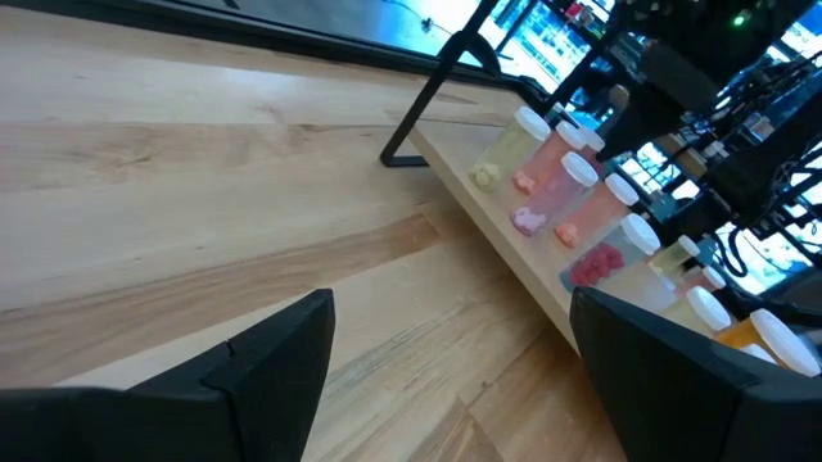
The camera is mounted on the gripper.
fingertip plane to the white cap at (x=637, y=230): 14.3 cm
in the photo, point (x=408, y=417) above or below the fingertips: below
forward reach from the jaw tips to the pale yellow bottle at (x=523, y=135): 18.9 cm
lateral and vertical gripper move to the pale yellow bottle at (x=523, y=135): 6.2 cm to the right, 2.3 cm up
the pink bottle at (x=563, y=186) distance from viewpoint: 27.6 cm
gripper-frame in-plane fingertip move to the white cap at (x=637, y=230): 12.6 cm to the right, 2.9 cm down
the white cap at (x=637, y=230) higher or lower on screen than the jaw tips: higher
